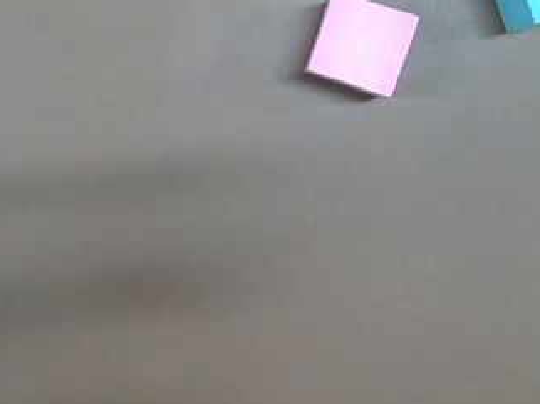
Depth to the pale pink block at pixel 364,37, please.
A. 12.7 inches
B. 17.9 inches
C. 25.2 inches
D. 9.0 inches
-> B
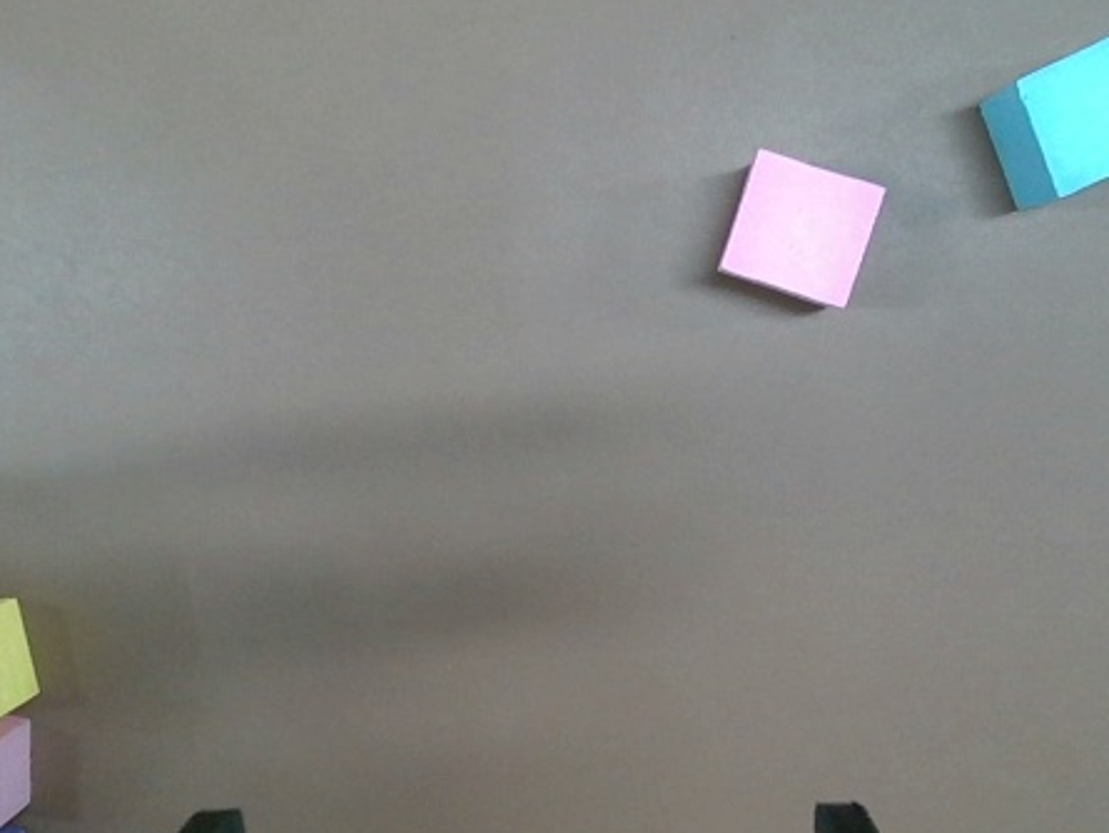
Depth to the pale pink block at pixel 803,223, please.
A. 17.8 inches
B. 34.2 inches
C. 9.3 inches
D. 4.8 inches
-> A
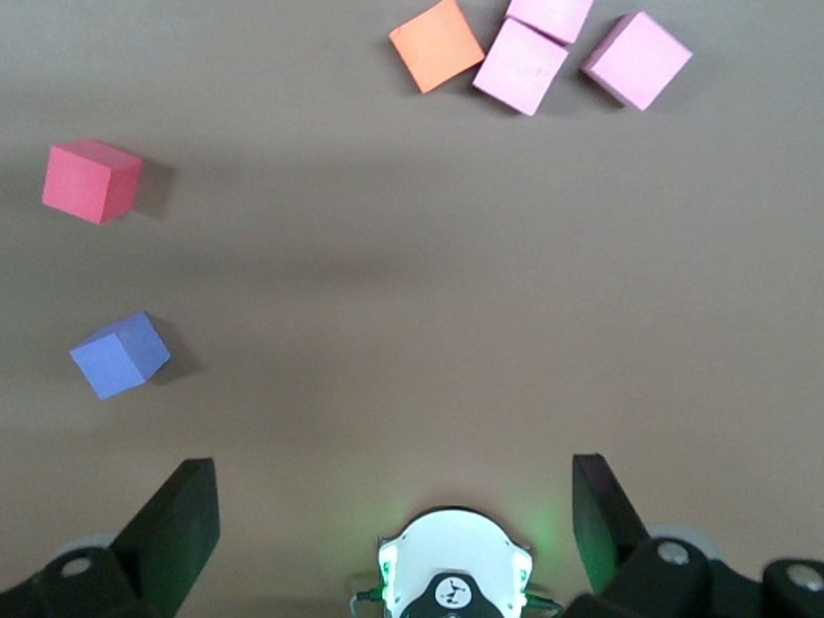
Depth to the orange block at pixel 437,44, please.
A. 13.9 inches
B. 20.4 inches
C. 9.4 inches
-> B
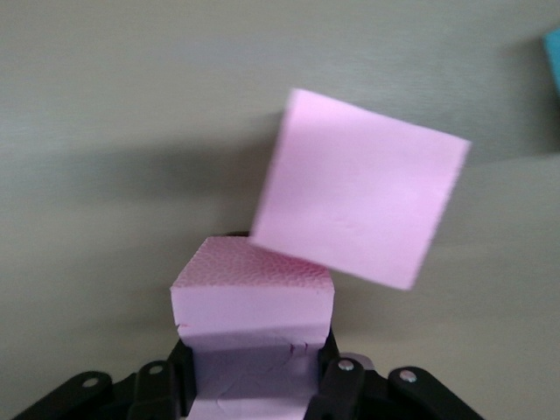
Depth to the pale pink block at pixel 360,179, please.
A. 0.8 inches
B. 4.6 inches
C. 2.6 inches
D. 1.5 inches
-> B
